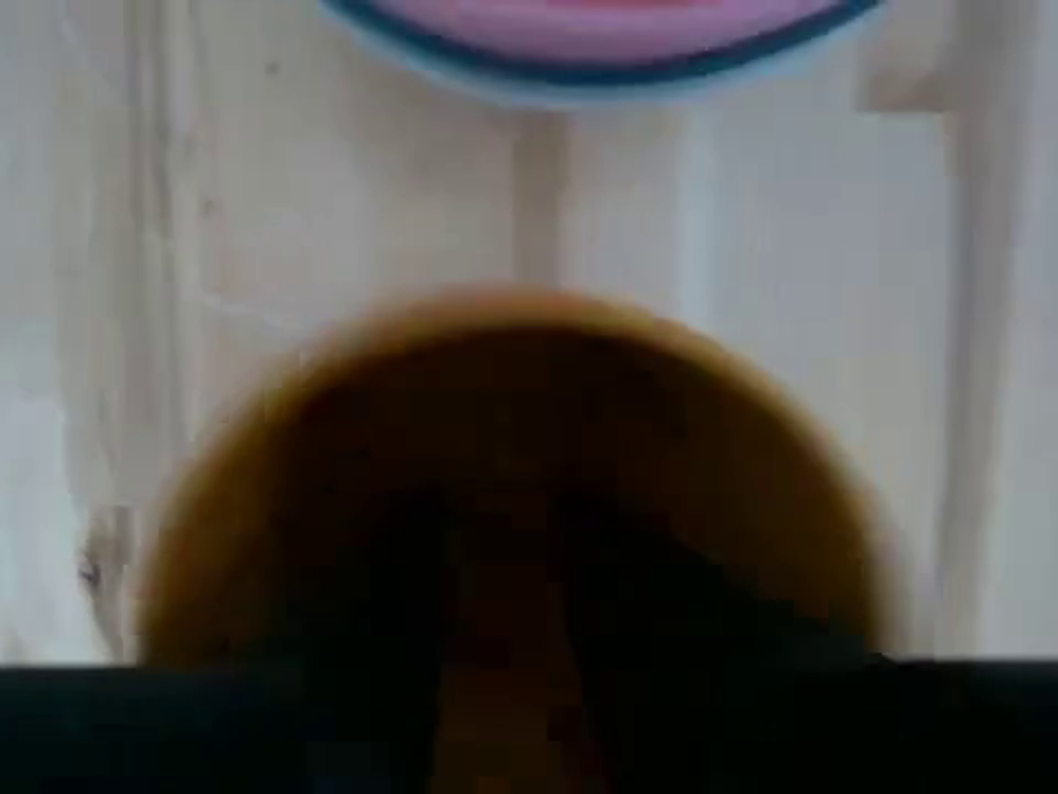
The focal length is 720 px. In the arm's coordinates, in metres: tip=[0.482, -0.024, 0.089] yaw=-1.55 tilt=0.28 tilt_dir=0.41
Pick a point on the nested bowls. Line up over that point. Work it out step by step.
Nested bowls: pixel (596, 43)
Spot straight below the gripper: (512, 426)
Offset right in the picture ≈ 0.011 m
Offset up in the picture ≈ 0.069 m
Picture right, in the arm's axes = (cos(yaw), sin(yaw)) = (cos(-1.55), sin(-1.55)) = (0.021, -1.000)
Picture up, in the arm's axes = (-sin(yaw), cos(yaw)) = (1.000, 0.021)
Move = offset right × picture right + offset up × picture up = 0.011 × (0.021, -1.000) + 0.069 × (1.000, 0.021) = (0.069, -0.010) m
Target = tip + move = (0.482, -0.024) + (0.069, -0.010) = (0.551, -0.034) m
Distance to move = √(0.069² + (-0.010)²) = 0.070 m
Lined up before moving (within 0.02 m)? 0.070 ≥ 0.02, so no
